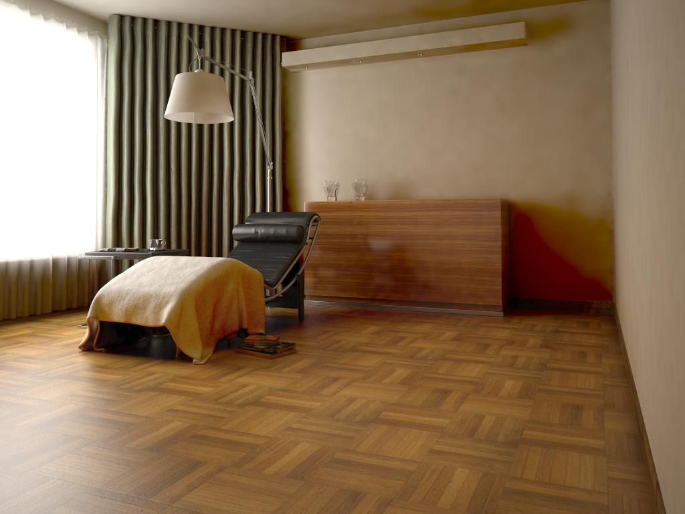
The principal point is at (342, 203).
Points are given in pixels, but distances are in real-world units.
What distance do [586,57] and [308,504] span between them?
422 cm

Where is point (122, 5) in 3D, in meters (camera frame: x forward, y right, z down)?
(4.77, -1.77, -1.60)

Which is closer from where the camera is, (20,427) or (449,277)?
(20,427)

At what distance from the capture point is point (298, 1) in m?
4.70

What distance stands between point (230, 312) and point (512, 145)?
9.07ft

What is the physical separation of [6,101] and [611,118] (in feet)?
14.7

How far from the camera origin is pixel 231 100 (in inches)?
215

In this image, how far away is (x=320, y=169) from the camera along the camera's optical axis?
5.59m

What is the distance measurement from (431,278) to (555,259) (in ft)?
3.33

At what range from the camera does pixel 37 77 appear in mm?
4437

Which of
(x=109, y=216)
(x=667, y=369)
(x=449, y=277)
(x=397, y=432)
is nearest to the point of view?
(x=667, y=369)

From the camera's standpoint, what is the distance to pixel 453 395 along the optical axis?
8.13 feet

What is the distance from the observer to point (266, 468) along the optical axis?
69.1 inches

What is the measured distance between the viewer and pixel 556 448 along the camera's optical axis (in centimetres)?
191

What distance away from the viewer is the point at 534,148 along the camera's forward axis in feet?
15.8

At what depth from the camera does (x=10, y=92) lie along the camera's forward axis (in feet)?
13.9

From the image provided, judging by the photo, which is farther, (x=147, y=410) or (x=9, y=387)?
(x=9, y=387)

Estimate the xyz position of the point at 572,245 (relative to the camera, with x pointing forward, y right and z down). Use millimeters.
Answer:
(4695, 1831, 335)

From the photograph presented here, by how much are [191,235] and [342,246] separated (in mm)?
1353

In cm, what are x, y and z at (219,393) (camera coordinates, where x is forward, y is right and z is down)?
(252, -52, 81)

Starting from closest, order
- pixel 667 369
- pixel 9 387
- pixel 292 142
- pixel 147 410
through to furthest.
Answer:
pixel 667 369
pixel 147 410
pixel 9 387
pixel 292 142

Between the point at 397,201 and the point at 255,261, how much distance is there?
128 cm

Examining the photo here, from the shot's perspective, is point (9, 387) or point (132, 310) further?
point (132, 310)
